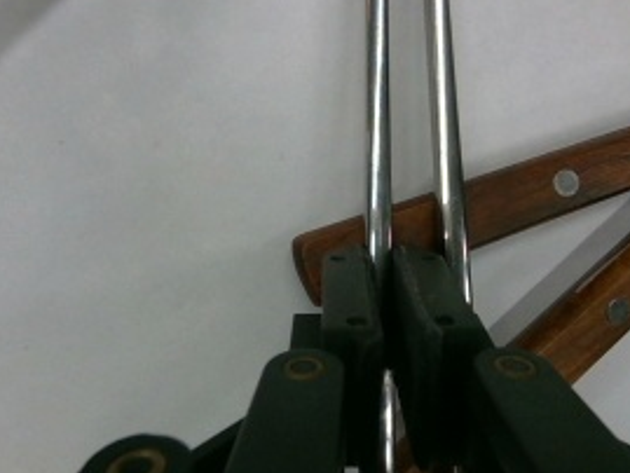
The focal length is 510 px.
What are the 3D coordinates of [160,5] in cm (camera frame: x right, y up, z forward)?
(-3.4, 5.1, 11.5)

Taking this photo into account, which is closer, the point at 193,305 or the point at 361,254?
the point at 361,254

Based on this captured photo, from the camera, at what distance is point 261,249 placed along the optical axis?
116 millimetres

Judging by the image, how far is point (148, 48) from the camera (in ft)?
0.378

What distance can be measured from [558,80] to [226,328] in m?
0.097

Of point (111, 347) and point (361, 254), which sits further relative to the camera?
point (111, 347)

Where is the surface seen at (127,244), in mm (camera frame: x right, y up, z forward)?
(-42, -2, 116)

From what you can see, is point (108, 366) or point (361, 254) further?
point (108, 366)

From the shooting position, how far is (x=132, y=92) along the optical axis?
0.115m

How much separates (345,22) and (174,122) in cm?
4.5

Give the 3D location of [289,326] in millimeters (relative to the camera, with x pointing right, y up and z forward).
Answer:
(-6, -21, 117)

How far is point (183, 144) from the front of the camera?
116 mm

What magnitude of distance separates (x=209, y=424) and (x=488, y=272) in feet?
0.242

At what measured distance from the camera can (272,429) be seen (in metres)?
0.056

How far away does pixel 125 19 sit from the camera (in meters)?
0.115

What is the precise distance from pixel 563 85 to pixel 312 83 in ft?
0.194

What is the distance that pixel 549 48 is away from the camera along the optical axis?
0.386 ft

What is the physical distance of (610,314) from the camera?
0.110 meters

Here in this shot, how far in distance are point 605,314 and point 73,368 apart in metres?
0.120

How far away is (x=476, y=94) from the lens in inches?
4.62
